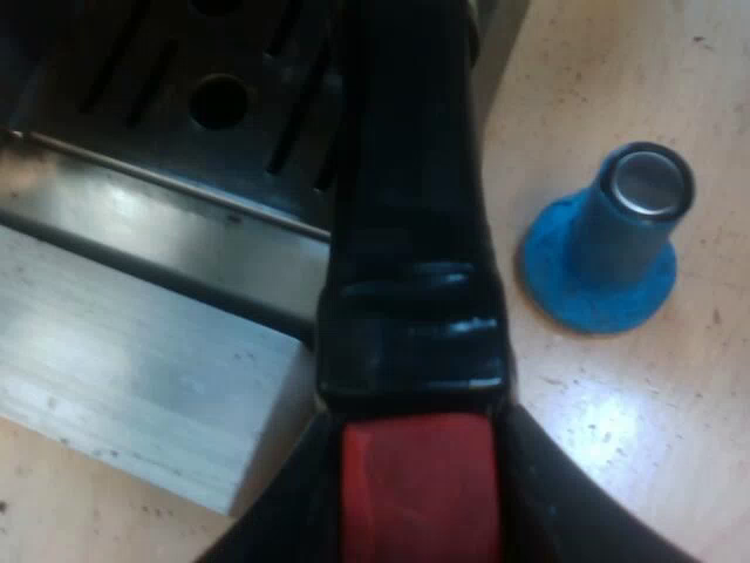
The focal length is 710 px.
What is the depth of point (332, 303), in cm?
10.0
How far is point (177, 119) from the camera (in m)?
0.22
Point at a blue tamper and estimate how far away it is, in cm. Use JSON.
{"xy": [598, 264], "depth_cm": 21.4}
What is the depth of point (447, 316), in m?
0.10
